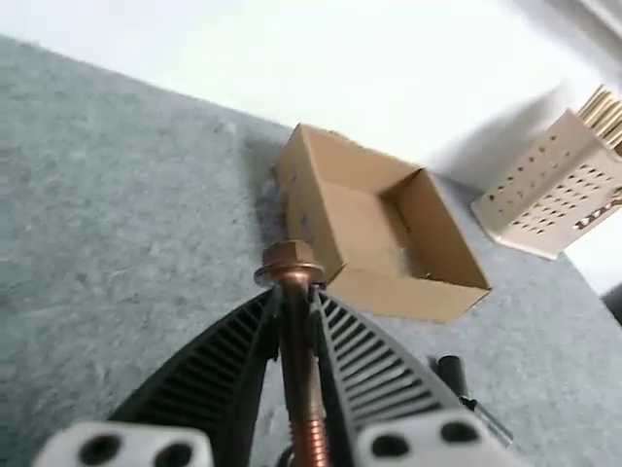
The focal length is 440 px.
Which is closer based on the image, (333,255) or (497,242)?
(333,255)

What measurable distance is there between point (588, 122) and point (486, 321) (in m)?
0.260

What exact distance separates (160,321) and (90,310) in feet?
0.118

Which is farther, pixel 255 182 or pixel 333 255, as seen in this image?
pixel 255 182

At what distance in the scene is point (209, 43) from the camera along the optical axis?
37.8 cm

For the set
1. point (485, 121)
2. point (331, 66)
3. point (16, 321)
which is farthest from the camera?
point (485, 121)

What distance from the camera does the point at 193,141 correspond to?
366mm

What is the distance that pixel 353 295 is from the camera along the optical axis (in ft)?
1.020

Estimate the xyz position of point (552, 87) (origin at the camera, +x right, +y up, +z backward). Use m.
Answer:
(0.282, 0.169, -0.516)

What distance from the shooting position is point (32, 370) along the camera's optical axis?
0.199 metres

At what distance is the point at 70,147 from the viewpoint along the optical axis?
295 mm

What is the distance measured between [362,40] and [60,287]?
0.329m

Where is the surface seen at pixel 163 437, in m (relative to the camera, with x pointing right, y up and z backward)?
(-0.024, -0.034, -0.073)

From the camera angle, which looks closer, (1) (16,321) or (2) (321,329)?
(2) (321,329)

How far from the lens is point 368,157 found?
42.4 cm

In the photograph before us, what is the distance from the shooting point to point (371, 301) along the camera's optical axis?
32.3 cm

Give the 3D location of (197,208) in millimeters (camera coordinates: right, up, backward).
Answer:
(-83, 17, -318)

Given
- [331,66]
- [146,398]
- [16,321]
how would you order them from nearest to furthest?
[146,398]
[16,321]
[331,66]

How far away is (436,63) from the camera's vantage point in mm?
452

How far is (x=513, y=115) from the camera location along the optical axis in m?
0.535

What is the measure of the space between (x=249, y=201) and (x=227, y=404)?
0.896ft

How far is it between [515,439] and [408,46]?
1.162ft

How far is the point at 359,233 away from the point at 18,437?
287 mm
